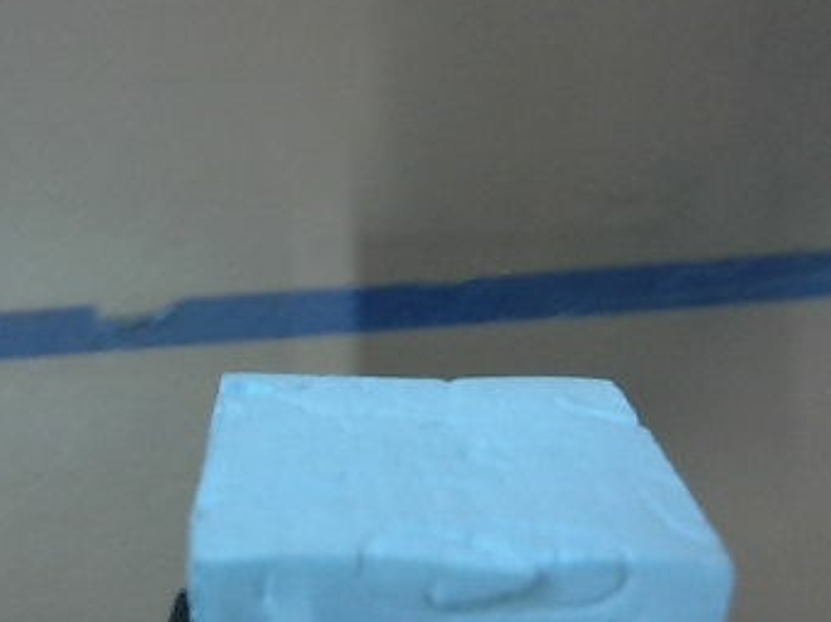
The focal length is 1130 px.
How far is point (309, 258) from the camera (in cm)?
22.5
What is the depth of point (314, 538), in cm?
13.6
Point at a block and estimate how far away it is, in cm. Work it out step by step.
Position in the image: (462, 584)
Edge pixels: (190, 597), (727, 597)
Span in the image = 727 - 190 = 537 px
Real span: about 6.3 cm
Depth = focal length * real span / span in the image = 1130 * 6.3 / 537 = 13.3 cm
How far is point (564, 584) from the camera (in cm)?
13.3
